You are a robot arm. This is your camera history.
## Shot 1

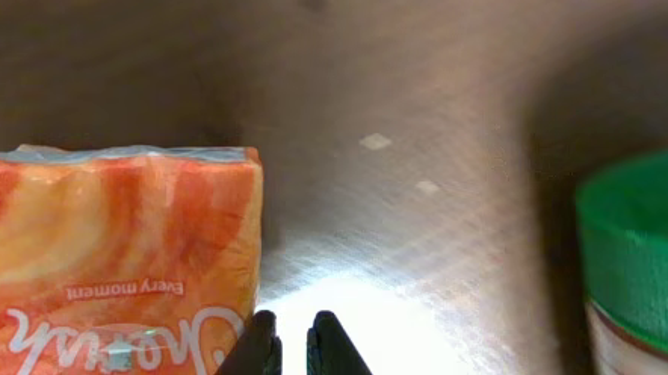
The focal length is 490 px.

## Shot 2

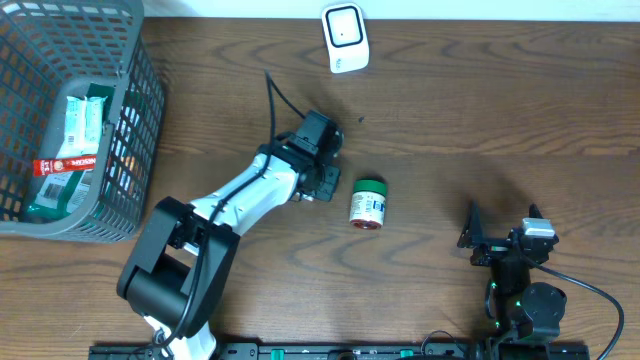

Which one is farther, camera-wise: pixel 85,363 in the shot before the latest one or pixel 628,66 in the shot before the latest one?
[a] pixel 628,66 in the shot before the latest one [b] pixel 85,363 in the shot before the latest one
[a] pixel 628,66 in the shot before the latest one
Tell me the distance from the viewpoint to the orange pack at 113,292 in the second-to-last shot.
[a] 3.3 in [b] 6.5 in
[a] 3.3 in
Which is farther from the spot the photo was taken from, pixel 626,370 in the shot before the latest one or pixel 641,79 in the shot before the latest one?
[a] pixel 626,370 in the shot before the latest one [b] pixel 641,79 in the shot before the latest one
[b] pixel 641,79 in the shot before the latest one
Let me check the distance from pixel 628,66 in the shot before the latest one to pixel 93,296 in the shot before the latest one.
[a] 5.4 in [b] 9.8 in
[a] 5.4 in
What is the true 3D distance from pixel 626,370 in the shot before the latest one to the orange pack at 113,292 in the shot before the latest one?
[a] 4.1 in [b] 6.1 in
[a] 4.1 in
